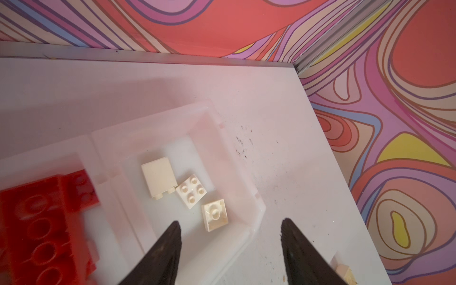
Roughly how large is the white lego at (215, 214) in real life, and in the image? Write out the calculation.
Actual span ≈ 3.5 cm
Edges: (203, 218), (226, 212)
Span in pixels = √((226 − 203)² + (218 − 212)²) = 24 px
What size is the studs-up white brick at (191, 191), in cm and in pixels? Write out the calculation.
Actual span ≈ 3.2 cm
Edges: (184, 181), (198, 200)
Span in pixels = √((198 − 184)² + (200 − 181)²) = 24 px
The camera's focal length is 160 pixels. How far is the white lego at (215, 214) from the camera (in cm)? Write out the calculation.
Distance = focal length × actual span / span in pixels = 160 × 3.5 / 24 = 23.3 cm
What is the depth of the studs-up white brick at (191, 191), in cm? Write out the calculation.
Distance = focal length × actual span / span in pixels = 160 × 3.2 / 24 = 21.3 cm
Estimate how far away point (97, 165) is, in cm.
12.2
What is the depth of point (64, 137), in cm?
17.7
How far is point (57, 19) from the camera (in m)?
0.196
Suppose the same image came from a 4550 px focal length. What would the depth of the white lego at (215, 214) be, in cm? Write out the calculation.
Distance = focal length × actual span / span in pixels = 4550 × 3.5 / 24 = 663.5 cm
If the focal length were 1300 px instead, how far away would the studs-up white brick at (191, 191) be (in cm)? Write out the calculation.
Distance = focal length × actual span / span in pixels = 1300 × 3.2 / 24 = 173.3 cm
